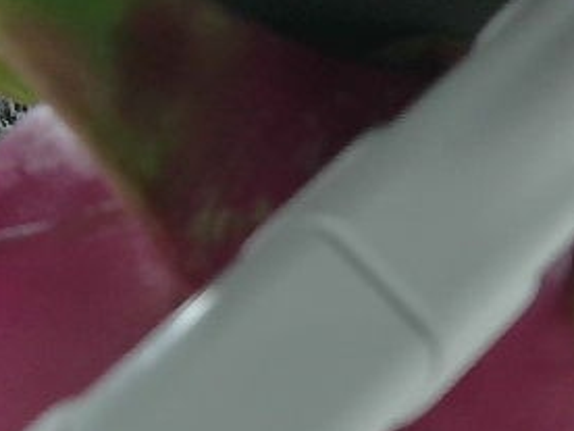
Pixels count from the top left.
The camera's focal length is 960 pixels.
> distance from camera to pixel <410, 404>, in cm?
6.8 centimetres
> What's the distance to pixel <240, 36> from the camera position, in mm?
88 millimetres
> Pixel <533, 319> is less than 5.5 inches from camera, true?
yep
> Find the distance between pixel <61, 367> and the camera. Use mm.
92 millimetres
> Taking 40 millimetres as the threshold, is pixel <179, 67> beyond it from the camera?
yep
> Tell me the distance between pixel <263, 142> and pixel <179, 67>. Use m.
0.010 metres
